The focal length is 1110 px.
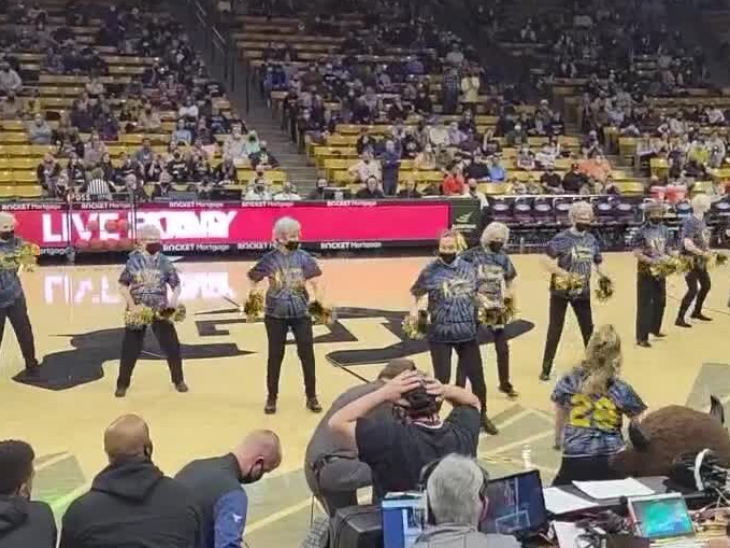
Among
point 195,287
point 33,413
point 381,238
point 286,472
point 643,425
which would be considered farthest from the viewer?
point 381,238

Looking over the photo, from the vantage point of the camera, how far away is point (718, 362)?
11485mm

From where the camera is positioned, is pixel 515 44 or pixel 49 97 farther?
pixel 515 44

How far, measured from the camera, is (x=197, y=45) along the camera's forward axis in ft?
94.1

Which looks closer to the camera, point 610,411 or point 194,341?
point 610,411

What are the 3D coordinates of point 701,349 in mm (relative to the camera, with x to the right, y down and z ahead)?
(3701, 829, 12159)

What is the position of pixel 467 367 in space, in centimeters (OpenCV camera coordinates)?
(84, 77, 911)

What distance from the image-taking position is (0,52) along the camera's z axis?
82.1ft

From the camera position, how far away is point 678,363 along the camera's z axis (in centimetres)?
1139

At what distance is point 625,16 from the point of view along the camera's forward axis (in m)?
33.4

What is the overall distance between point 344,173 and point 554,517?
18341 mm

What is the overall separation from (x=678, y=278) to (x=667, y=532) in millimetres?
13177

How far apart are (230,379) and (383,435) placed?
18.5ft

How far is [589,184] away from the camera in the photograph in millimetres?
23212

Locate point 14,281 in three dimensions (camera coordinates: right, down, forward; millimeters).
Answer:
(-3323, 72, 10506)

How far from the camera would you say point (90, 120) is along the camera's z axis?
22551 millimetres

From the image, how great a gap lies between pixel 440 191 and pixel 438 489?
18.3 meters

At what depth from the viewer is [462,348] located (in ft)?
29.9

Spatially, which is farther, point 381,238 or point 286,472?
point 381,238

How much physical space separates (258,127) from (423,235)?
21.2ft

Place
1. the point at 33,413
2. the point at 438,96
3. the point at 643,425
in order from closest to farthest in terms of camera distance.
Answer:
1. the point at 643,425
2. the point at 33,413
3. the point at 438,96

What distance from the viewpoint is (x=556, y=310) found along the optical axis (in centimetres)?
1079

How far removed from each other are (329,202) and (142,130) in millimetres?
5157
